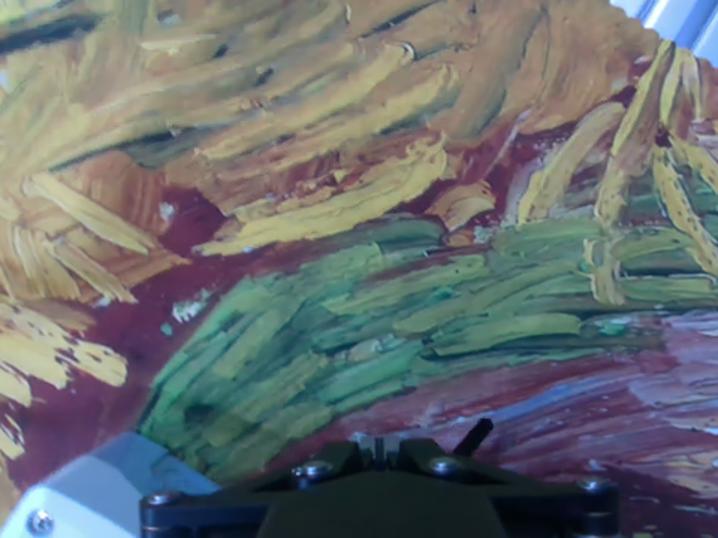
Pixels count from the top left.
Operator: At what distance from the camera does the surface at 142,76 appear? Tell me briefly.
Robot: I'd estimate 27.3 cm.
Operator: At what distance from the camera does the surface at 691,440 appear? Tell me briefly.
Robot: I'd estimate 26.5 cm.
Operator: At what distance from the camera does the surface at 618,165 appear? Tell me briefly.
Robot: I'd estimate 26.6 cm.
